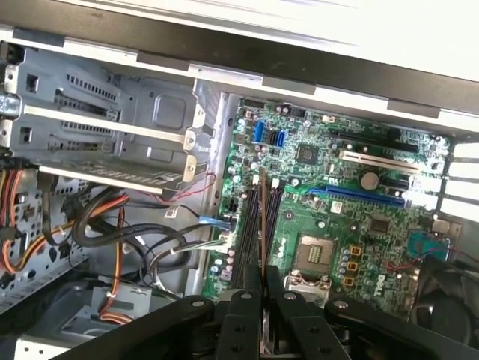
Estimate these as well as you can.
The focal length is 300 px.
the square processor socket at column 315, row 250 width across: 4.0 cm
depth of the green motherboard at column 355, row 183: 33.5 cm
